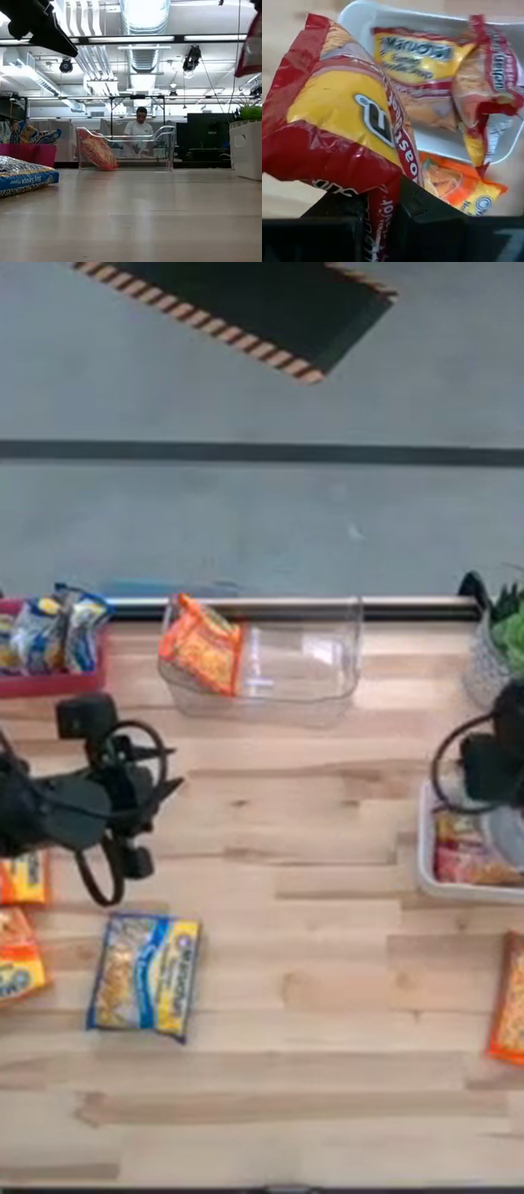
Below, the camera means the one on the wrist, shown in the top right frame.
For pixel <474, 78> versus the red packet seen at <337, 124>, closer to the camera is the red packet seen at <337, 124>.
The vector from pixel <458, 213> to the red packet seen at <337, 124> has a length of 4 centimetres.
Of pixel <497, 195> and pixel <273, 142>, the camera is farther from pixel <497, 195>.
Measured point to point, pixel <273, 142> and pixel <497, 195> are 33 centimetres apart.
The distance from the camera to pixel <374, 76> is 9 centimetres.
The z-distance from the camera to pixel <366, 19> is 24 centimetres.
Pixel <458, 213> has a depth from the camera of 6 centimetres.
